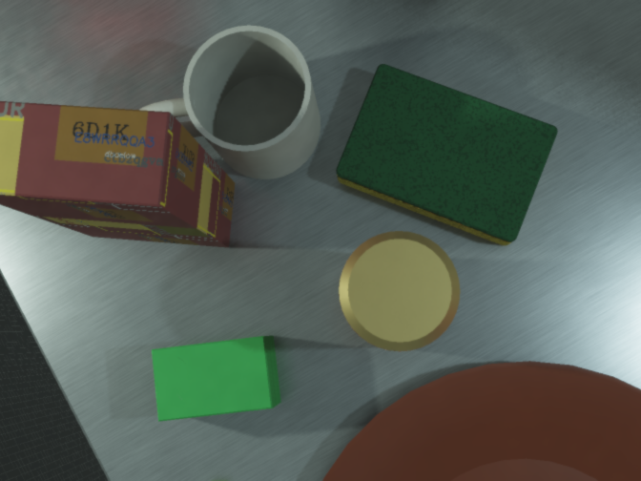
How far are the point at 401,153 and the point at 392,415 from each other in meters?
0.15

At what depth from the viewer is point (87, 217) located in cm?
41.2

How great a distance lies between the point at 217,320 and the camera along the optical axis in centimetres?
51.1

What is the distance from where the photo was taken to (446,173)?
1.594ft

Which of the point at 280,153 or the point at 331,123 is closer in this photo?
the point at 280,153

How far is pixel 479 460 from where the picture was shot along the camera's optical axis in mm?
488

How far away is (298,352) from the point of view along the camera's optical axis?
19.93 inches

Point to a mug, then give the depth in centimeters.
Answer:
(250,101), 52.1 centimeters

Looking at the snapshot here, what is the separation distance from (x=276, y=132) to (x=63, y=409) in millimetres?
955

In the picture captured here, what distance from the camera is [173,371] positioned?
465 millimetres

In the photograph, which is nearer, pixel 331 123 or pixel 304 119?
pixel 304 119

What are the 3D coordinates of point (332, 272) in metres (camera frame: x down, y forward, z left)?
(0.019, 0.510, -0.007)

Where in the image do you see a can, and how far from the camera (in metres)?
(399, 291), 0.373 metres

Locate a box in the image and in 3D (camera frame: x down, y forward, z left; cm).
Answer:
(216, 378), at (7.5, 46.4, 5.7)

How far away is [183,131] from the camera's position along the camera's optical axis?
1.243 ft

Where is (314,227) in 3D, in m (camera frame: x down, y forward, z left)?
(-0.008, 0.514, 0.004)

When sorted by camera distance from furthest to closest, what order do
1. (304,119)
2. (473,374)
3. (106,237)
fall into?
(106,237), (473,374), (304,119)

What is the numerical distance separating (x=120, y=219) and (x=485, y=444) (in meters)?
0.24

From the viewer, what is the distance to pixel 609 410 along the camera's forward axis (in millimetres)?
476

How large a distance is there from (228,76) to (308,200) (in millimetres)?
87
